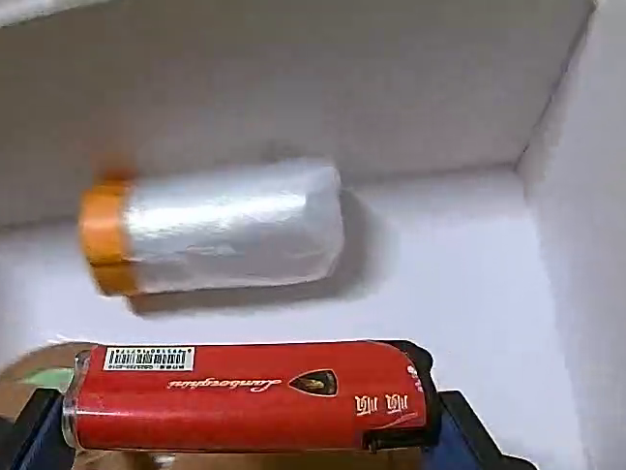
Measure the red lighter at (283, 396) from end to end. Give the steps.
Actual size ≈ 6.9 cm
Opposite edges: (65, 401), (436, 393)
Size in the image = √((436 − 65)² + (401 − 393)²) = 371 px
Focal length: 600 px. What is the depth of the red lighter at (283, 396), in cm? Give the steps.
Distance from the camera = focal length × actual size / size in the image = 600 × 6.9 / 371 = 11.2 cm
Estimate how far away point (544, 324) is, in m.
0.199
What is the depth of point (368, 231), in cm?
22.0
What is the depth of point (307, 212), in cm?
19.0
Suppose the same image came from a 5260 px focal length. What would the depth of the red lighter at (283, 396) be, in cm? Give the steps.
Distance from the camera = focal length × actual size / size in the image = 5260 × 6.9 / 371 = 97.8 cm
